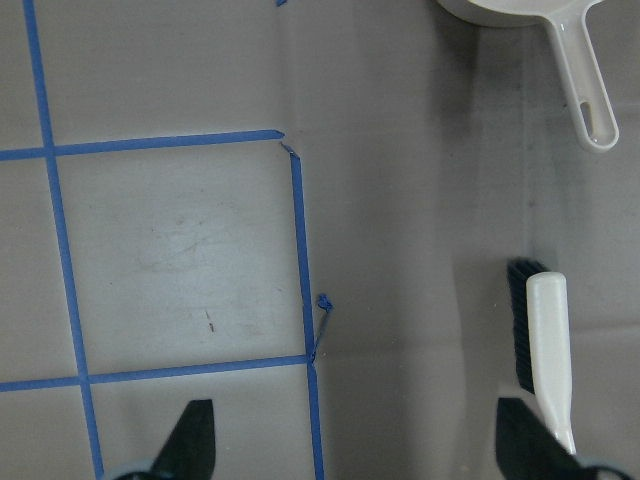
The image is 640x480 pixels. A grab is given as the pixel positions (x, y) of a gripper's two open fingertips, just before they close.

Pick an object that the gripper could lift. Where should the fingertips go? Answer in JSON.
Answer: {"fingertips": [[502, 360], [575, 355]]}

